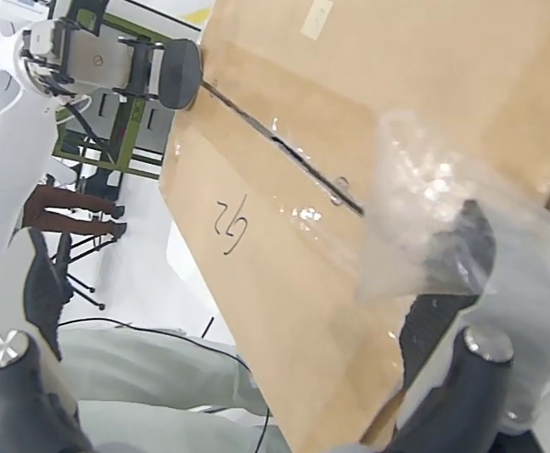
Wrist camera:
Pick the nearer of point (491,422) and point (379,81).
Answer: Point (491,422)
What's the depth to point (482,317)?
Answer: 8.1 centimeters
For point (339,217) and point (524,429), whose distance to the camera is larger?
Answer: Point (339,217)
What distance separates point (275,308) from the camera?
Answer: 22.4 centimeters
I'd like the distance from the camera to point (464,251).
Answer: 9.4 centimeters
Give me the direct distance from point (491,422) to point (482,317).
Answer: 2.0 centimeters
